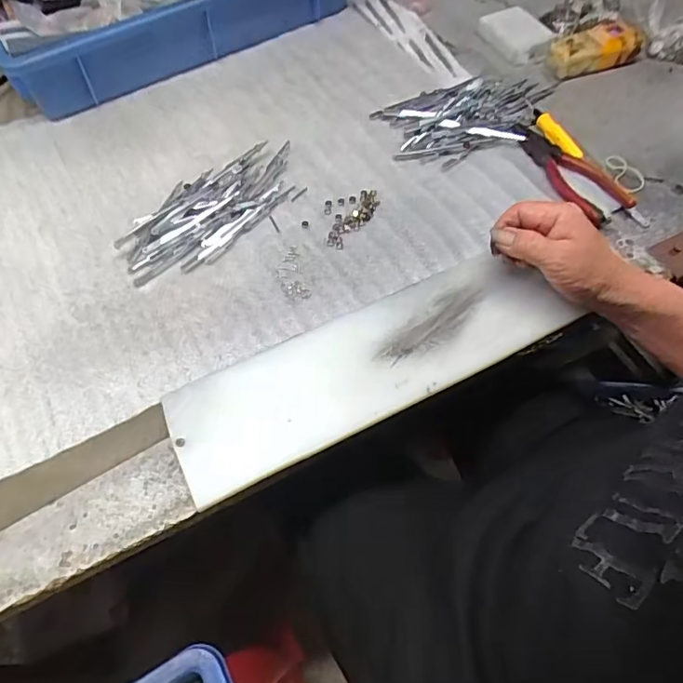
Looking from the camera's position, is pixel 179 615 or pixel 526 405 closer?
pixel 526 405

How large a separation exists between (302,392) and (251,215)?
7.48 inches

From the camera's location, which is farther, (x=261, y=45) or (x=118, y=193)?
(x=261, y=45)

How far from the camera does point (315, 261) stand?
467 mm

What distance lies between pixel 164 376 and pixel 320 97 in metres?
0.361

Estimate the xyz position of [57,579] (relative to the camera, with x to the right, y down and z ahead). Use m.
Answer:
(-0.184, 0.153, 0.340)

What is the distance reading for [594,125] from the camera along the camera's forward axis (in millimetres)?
557

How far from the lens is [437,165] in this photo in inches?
20.57

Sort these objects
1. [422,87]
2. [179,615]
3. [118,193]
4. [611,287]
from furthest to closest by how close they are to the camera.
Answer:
1. [179,615]
2. [422,87]
3. [118,193]
4. [611,287]

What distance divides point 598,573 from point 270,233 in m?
0.372

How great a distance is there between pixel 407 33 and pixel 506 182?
256mm

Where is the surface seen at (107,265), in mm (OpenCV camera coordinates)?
(-208, -67, 468)

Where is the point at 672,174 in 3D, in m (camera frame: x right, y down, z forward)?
(0.315, -0.159, 0.501)

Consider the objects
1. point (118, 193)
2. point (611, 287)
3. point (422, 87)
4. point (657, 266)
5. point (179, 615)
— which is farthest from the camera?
point (179, 615)

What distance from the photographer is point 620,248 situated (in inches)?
18.35

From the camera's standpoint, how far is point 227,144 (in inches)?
21.12

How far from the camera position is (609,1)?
60.0 centimetres

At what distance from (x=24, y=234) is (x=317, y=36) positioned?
0.398 meters

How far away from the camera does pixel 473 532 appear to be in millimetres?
415

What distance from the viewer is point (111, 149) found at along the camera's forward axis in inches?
21.19

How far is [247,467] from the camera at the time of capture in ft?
1.213

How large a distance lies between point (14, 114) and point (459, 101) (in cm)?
47.7

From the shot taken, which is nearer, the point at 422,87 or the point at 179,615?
the point at 422,87
